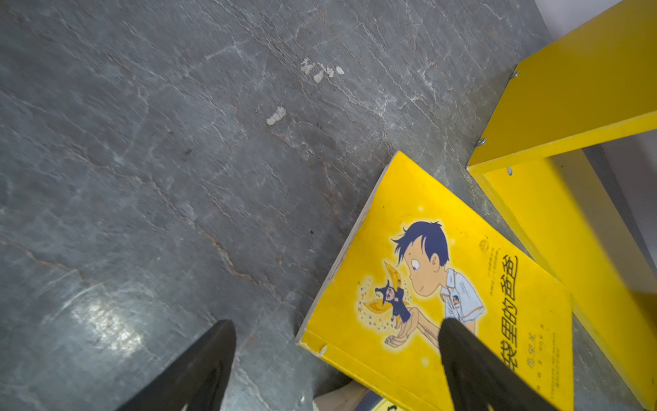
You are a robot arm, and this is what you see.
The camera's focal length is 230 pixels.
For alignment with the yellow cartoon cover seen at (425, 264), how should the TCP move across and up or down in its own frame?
Right by 7.2 centimeters, down by 3.0 centimeters
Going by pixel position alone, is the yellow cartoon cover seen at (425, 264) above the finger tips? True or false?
True
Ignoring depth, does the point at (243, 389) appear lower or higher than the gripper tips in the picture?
Lower
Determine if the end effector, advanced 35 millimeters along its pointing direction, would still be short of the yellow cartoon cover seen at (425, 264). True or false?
True
